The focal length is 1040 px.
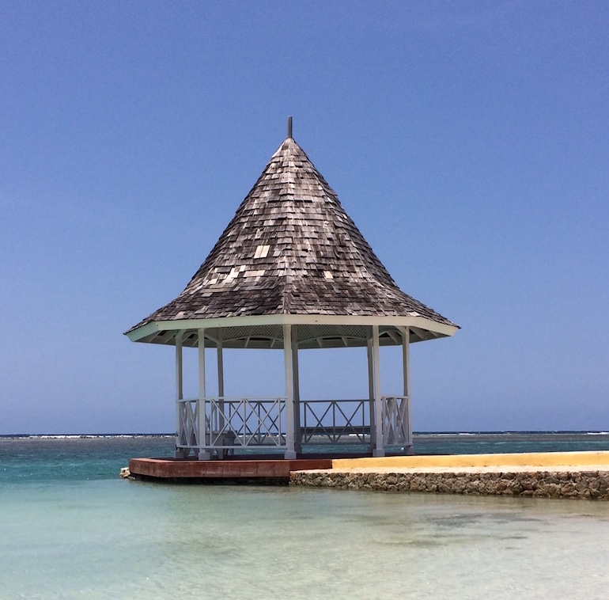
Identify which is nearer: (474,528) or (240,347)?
(474,528)

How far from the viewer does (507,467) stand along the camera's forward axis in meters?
15.0

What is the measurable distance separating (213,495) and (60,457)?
31.1 m

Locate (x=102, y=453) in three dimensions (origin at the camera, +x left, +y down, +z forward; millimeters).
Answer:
(10236, 7752, 52625)

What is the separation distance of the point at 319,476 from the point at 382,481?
1217mm

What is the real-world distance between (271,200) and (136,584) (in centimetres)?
1175

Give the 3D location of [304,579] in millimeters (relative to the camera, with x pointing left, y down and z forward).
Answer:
(-3, 2193, 8172)

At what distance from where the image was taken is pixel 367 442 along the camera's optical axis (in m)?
19.7

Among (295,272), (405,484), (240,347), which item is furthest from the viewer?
(240,347)

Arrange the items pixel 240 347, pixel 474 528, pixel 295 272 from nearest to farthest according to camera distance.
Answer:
pixel 474 528, pixel 295 272, pixel 240 347

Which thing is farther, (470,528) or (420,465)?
(420,465)

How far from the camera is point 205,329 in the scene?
19.5 metres

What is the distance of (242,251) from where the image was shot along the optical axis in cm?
1873

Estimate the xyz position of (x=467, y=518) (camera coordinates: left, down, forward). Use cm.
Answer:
(-184, 247, 1176)

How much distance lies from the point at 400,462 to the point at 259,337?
5.82 meters

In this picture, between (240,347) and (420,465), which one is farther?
(240,347)

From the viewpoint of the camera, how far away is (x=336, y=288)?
57.8 feet

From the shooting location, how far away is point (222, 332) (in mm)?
20250

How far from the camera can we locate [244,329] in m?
20.2

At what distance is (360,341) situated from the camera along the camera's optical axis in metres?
22.0

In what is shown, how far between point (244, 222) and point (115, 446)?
192ft

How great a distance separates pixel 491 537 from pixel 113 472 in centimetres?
1723

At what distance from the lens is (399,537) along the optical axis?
10266 mm
